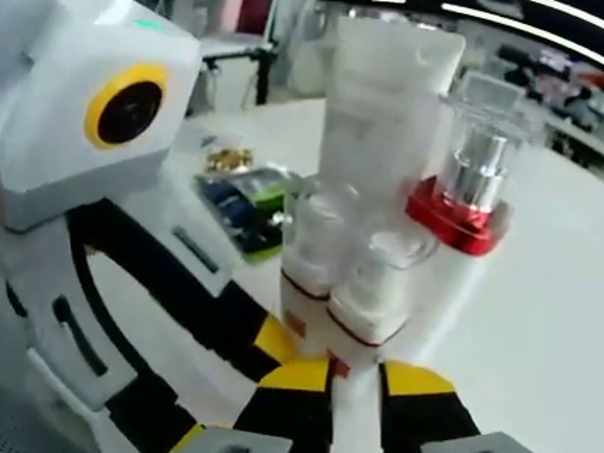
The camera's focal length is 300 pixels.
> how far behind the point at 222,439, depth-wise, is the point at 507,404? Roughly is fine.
~9 centimeters
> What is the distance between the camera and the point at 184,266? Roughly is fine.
~11 centimeters
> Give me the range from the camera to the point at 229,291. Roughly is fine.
~12 centimeters
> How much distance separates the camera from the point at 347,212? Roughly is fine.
~11 centimeters
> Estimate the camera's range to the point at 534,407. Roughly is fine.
~14 centimeters
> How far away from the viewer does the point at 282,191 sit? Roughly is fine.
~34 centimeters
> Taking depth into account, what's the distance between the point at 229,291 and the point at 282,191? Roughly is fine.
~23 centimeters
